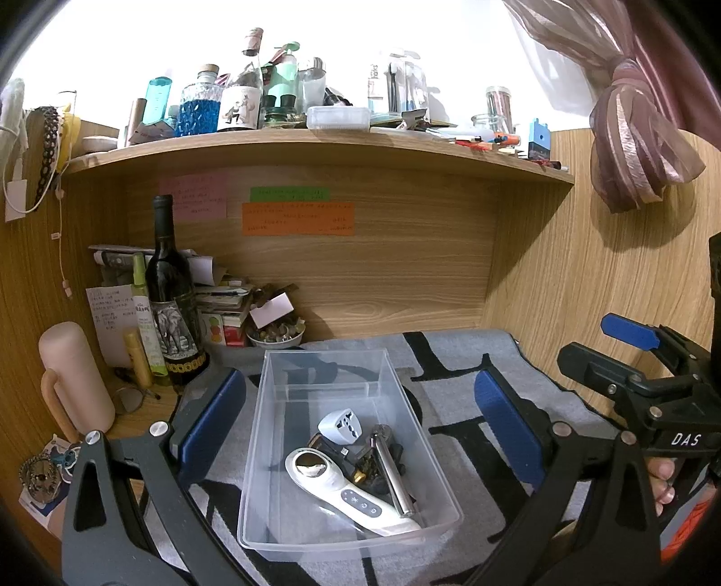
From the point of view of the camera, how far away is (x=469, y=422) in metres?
0.33

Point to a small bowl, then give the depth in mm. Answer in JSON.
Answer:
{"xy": [274, 335], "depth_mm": 446}

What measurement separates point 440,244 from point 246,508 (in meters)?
0.55

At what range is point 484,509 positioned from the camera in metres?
0.20

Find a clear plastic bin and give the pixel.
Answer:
(314, 360)

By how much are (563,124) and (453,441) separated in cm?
54.6

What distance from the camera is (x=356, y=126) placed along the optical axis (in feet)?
0.79

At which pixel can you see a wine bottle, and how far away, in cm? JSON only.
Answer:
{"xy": [174, 297], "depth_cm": 29.9}

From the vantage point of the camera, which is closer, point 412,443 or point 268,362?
point 412,443

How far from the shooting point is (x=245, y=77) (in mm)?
240

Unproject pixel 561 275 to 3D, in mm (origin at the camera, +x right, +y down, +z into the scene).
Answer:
(340, -27, 380)

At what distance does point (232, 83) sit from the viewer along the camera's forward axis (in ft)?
0.78

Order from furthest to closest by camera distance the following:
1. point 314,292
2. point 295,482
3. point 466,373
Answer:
point 314,292 → point 466,373 → point 295,482

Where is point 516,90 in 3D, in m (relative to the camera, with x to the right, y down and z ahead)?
(0.328, -0.423, 0.398)

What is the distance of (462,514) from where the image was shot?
5.73 inches

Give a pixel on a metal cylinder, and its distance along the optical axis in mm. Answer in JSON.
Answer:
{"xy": [392, 469], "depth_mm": 229}

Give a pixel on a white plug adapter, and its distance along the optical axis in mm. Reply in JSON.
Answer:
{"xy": [341, 423], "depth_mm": 280}

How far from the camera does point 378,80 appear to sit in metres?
0.38

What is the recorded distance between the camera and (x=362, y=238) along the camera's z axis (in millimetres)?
521

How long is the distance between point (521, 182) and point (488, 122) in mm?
146

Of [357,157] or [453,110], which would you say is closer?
[357,157]

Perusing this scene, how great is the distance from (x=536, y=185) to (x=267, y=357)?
0.54 m
